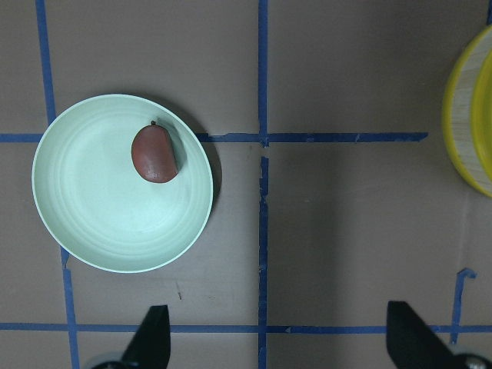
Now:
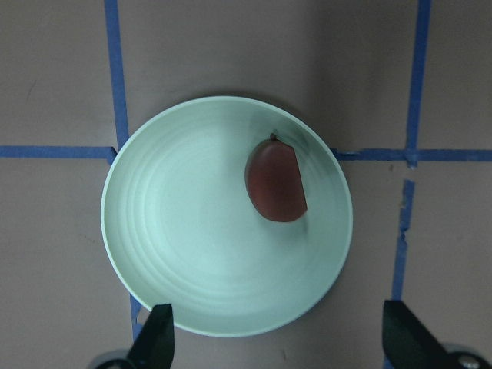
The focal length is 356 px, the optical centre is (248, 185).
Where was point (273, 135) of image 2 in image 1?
[153, 122]
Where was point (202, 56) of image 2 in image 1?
[107, 68]
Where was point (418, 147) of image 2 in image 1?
[268, 132]
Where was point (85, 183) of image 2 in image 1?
[26, 160]
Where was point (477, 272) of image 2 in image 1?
[325, 229]
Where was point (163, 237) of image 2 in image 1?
[82, 200]
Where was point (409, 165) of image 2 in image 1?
[263, 145]
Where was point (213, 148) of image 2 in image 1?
[116, 133]
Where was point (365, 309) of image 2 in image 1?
[241, 259]
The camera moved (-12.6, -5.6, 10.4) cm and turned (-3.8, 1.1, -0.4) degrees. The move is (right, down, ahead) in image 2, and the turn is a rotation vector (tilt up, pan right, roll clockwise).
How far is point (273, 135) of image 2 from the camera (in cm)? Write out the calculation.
Match in image 1: (153, 122)
Lens distortion: small
With the camera's turn undone = (153, 122) rotated by (3.8, -1.1, 0.4) degrees = (145, 96)
Parallax in x = 145 − 273 = -128 px
Pixels from centre = 145 − 248 = -103 px
Depth = (focal length × move right − pixels from centre × move ahead) / parallax = (356 × (-12.6) − (-103) × 10.4) / (-128) = (-4485.6 − (-1071.2)) / (-128) = -3414.4 / (-128) = 26.7 cm
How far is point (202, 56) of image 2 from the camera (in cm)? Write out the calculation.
Match in image 1: (107, 68)
Lens distortion: small
With the camera's turn undone = (107, 68) rotated by (3.8, -1.1, 0.4) degrees = (96, 39)
Parallax in x = 96 − 202 = -106 px
Pixels from centre = 96 − 248 = -152 px
Depth = (focal length × move right − pixels from centre × move ahead) / parallax = (356 × (-12.6) − (-152) × 10.4) / (-106) = (-4485.6 − (-1580.8)) / (-106) = -2904.8 / (-106) = 27.4 cm
